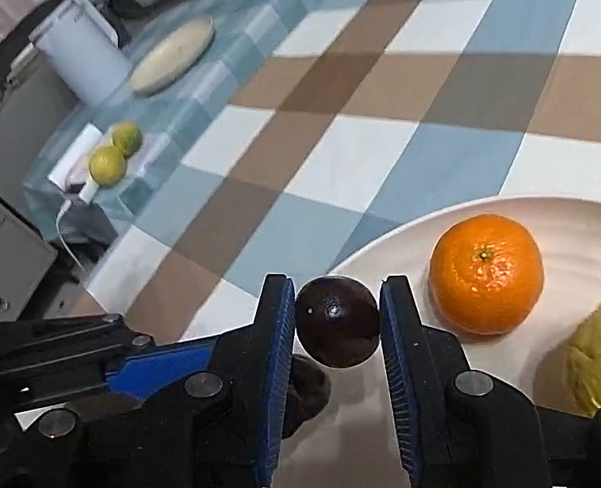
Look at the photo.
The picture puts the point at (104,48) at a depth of 95.5 cm.
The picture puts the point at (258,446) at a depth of 7.4 cm.
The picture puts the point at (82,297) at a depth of 36.4 cm.
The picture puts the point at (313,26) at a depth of 41.6 cm.
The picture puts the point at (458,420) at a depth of 7.8 cm.
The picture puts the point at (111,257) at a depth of 37.3 cm.
